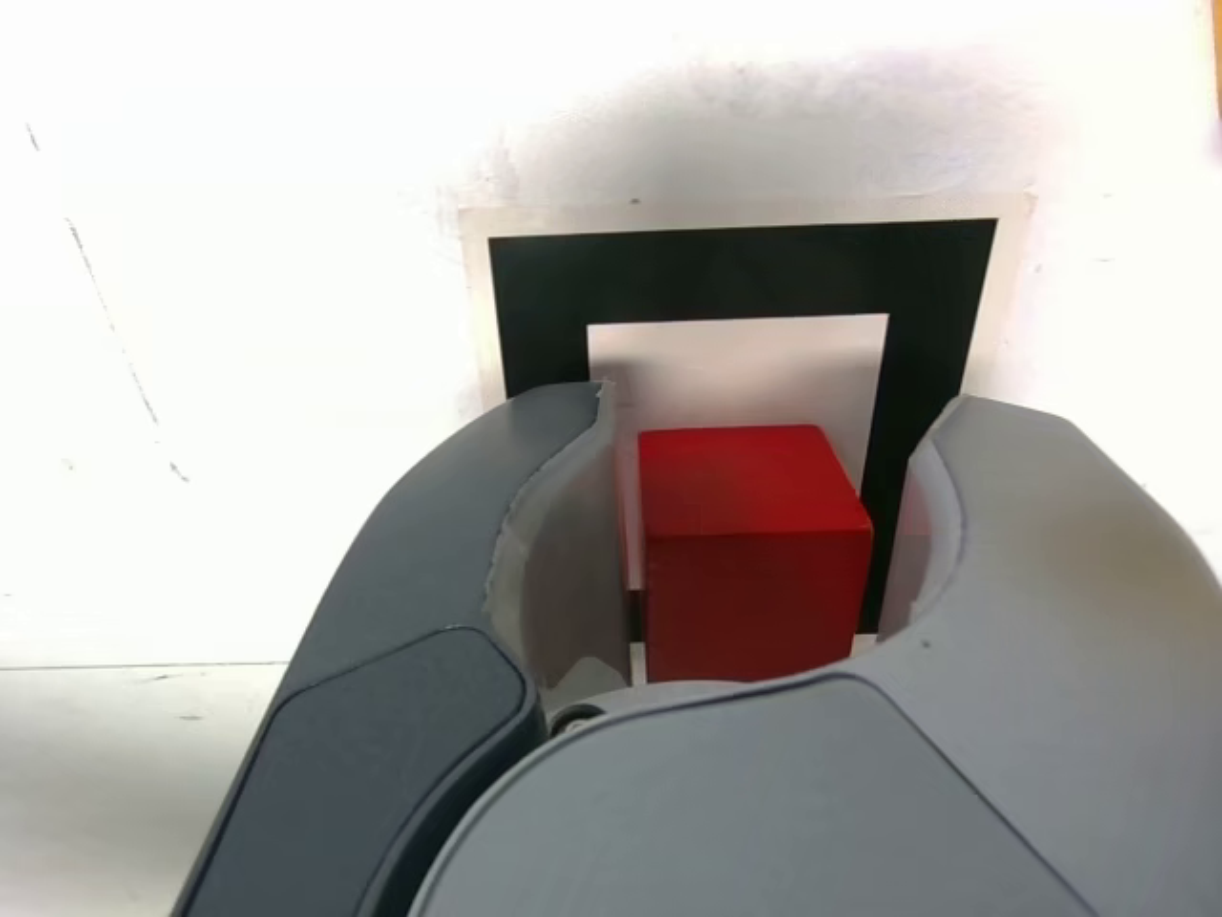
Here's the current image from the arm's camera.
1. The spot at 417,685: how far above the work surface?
9.5 cm
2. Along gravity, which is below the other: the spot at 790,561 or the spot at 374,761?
the spot at 790,561
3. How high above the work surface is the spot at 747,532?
4.1 cm
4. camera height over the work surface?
14.5 cm
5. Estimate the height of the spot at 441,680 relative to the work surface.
9.5 cm
